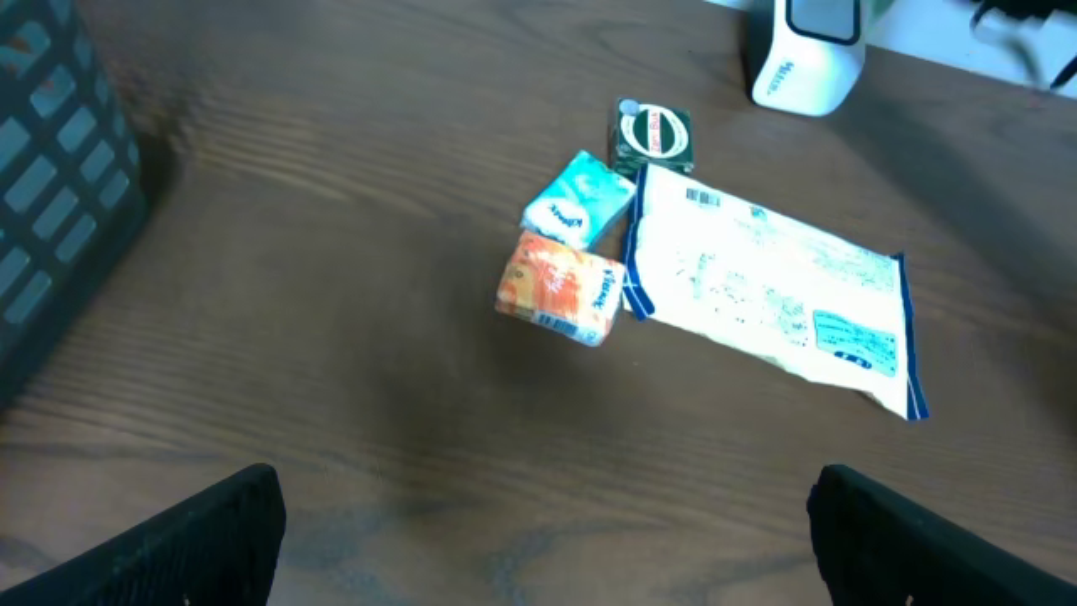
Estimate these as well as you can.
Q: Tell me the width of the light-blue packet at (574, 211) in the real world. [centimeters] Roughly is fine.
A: My estimate is 5 cm.
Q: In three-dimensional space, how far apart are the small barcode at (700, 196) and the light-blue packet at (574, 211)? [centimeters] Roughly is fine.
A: Around 9 cm.
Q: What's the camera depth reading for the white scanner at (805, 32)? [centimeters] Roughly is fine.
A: 47 cm from the camera.
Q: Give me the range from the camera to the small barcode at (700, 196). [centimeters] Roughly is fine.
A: Estimated at 38 cm.
